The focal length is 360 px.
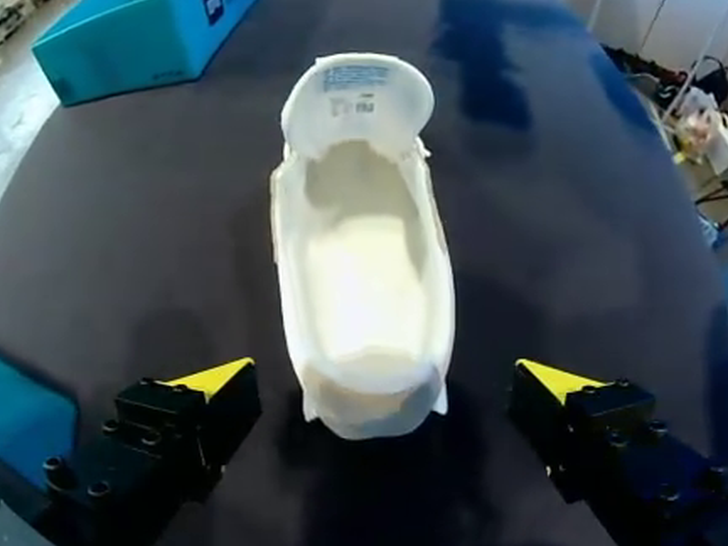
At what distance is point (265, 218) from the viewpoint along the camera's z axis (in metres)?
0.294

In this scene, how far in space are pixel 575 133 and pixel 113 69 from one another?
24.30 inches

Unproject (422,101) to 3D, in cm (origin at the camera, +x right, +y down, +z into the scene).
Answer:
(2.6, -7.9, 15.0)

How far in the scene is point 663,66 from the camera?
1.539 meters

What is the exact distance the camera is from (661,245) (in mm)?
271

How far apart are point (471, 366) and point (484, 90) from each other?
0.315 metres

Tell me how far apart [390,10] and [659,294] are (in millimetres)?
548

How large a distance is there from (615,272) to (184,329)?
369mm

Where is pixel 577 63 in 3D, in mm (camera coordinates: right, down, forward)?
(325, -313, 401)

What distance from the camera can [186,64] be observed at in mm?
361

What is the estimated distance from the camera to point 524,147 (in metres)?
0.323

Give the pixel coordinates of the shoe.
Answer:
[363,265]

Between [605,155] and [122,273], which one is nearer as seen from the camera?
[122,273]

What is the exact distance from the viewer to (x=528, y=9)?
0.481 meters

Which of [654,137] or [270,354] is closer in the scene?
[270,354]

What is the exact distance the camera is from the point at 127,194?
0.311 metres

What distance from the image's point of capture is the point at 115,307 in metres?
0.261

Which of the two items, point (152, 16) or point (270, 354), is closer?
point (270, 354)
